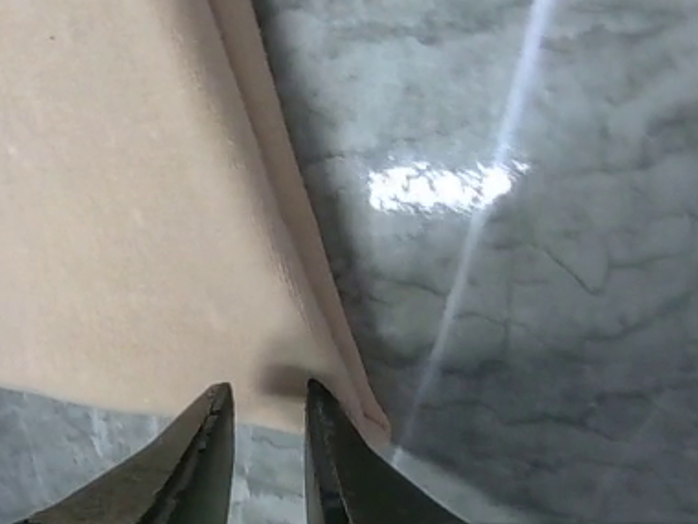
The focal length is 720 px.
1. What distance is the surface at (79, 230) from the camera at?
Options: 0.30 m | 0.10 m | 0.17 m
0.17 m
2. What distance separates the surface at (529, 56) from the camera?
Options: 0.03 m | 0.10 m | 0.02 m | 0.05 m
0.10 m
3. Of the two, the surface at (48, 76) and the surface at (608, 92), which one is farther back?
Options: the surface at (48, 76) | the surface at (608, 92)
the surface at (48, 76)
